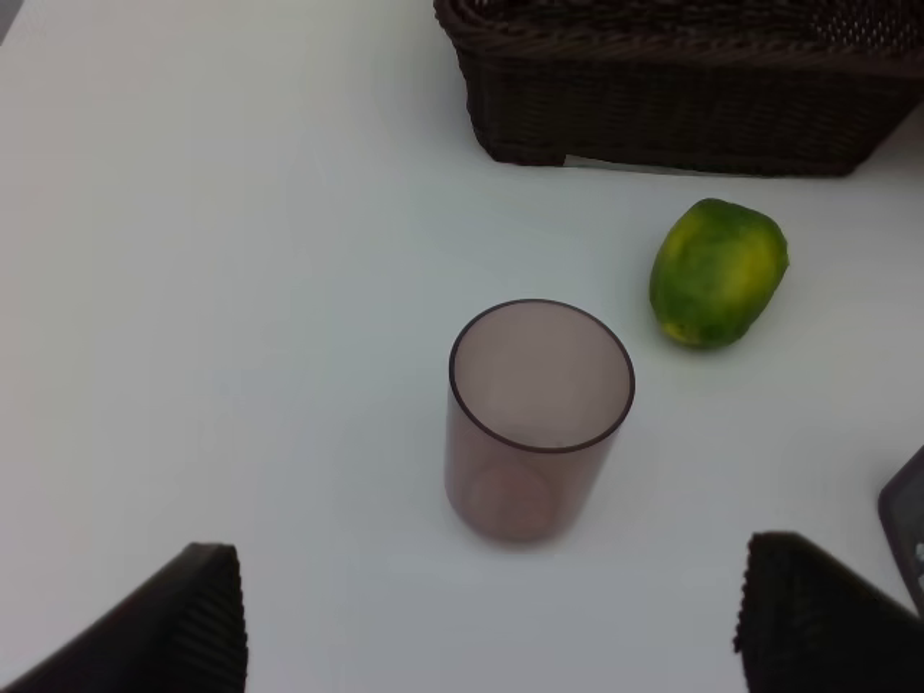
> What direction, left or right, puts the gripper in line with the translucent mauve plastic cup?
To center on the translucent mauve plastic cup, the arm must translate right.
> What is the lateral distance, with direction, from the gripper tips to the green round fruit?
For the fingers to line up with the green round fruit, the hand should shift 4.7 inches right.
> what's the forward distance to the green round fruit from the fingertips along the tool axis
The forward distance from the fingertips along the tool axis to the green round fruit is 12.0 inches.
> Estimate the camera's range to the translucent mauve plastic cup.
From the lens, the translucent mauve plastic cup is about 15.2 inches away.
